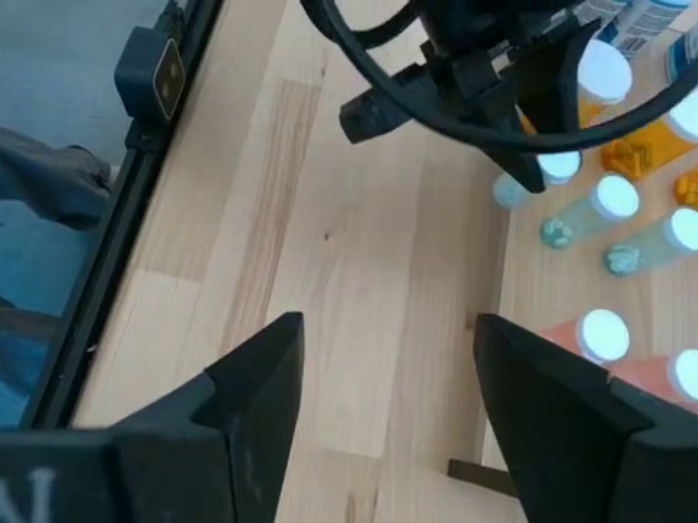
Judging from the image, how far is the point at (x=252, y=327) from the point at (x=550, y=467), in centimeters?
Around 25.9 cm.
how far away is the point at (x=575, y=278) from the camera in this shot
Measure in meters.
Around 0.323 m.
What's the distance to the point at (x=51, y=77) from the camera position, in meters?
Around 1.274 m.
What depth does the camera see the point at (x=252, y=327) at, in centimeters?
Around 31.5 cm.
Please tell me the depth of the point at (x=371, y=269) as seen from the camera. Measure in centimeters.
Around 34.5 cm.
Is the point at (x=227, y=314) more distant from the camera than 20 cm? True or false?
True.
